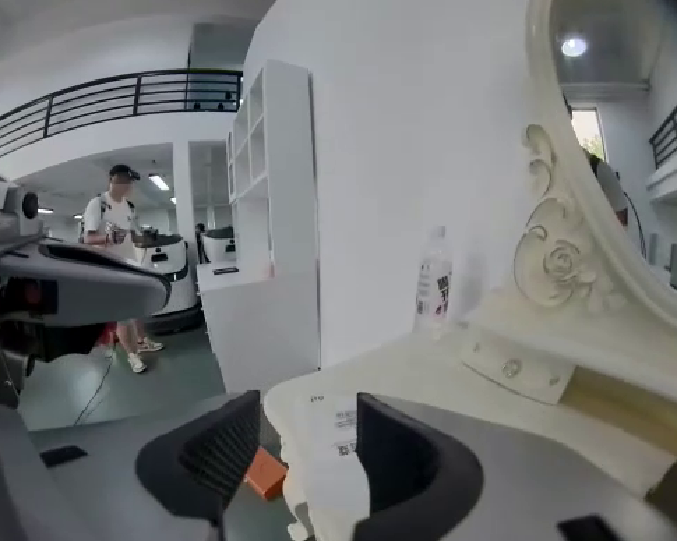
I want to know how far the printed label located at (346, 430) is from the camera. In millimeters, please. Around 197 mm
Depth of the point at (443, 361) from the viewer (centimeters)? Around 33.5 cm
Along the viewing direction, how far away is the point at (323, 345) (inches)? Around 47.4 in
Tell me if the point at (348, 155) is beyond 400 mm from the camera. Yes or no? Yes
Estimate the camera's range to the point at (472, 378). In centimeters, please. Around 28.5 cm
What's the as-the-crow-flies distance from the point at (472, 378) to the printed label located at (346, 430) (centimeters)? Around 22.1 cm
